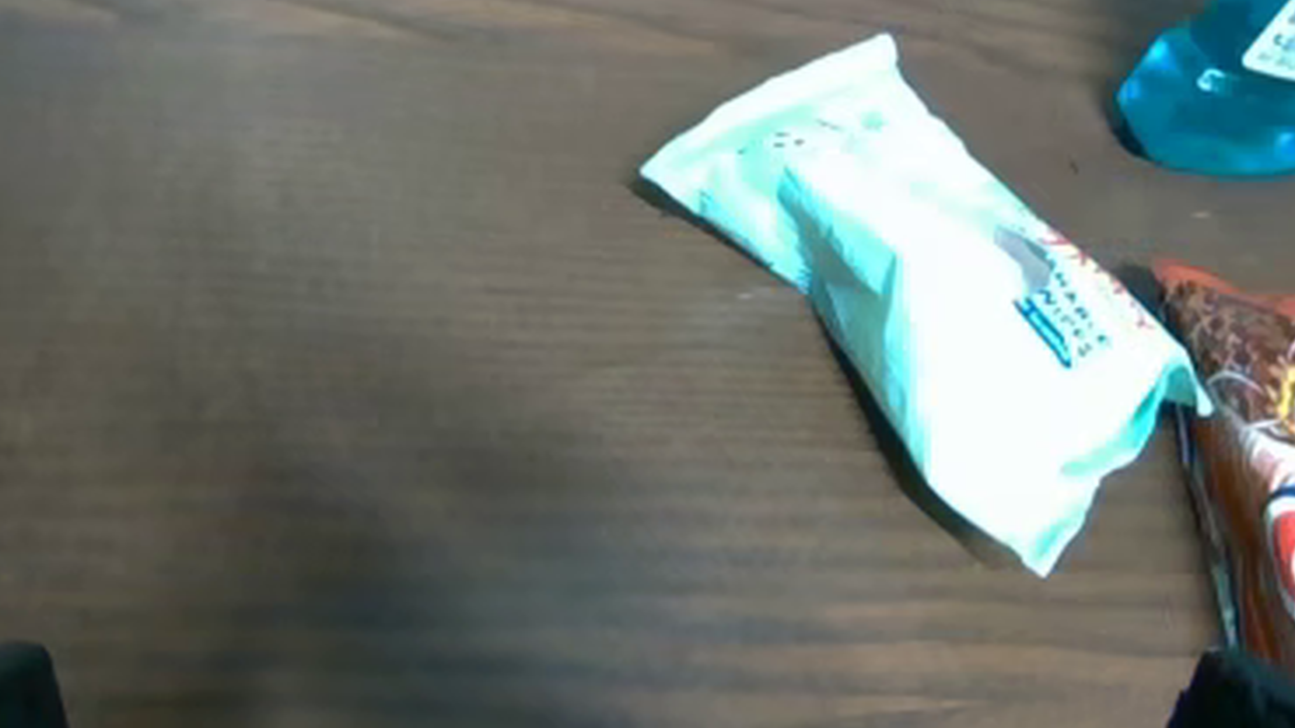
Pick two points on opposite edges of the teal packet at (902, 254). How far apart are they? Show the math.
Real size ≈ 11.6 cm
Edges: (751, 94), (1107, 470)
Size in pixels = √((1107 − 751)² + (470 − 94)²) = 518 px
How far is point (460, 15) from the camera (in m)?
0.302
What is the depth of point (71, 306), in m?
0.229
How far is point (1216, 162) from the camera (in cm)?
31.7
